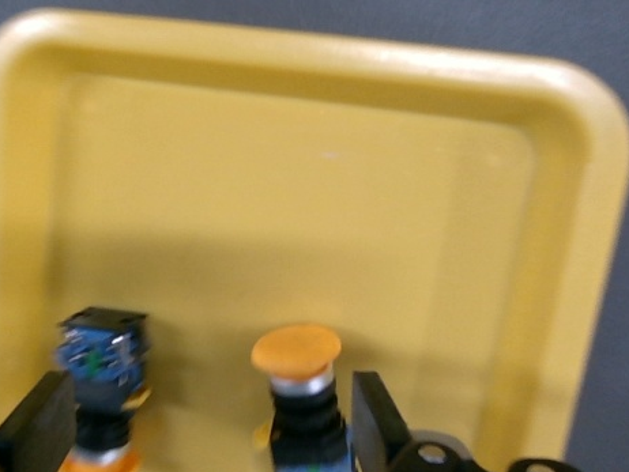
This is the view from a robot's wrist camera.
Using the wrist camera's axes, express the position of the yellow-orange cap seen at column 294, row 352 relative to the yellow tray seen at column 230, row 182 as left/right, up/down and forward/back distances. (in cm) Count right and down and forward as positive.
2.8, 7.4, -2.1
Does the yellow-orange cap seen at column 294, row 352 have a width above 5.5 cm? (yes/no)
No
